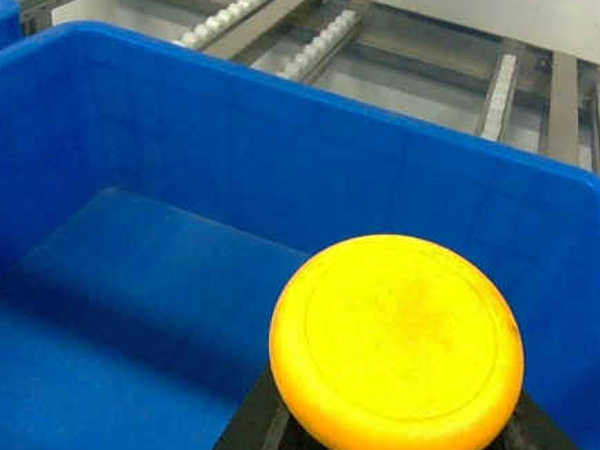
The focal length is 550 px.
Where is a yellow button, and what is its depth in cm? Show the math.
Pixel: (397, 360)
Edge pixels: (280, 295), (511, 411)
Apparent span = √((511 - 280)² + (411 - 295)²) = 258 px
True span ≈ 3.5 cm
Distance = focal length × true span / apparent span = 550 × 3.5 / 258 = 7.5 cm
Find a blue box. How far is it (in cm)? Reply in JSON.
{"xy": [107, 196], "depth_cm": 51.3}
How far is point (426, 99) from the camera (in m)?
1.02
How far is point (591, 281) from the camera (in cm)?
32.3
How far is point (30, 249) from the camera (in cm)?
45.6
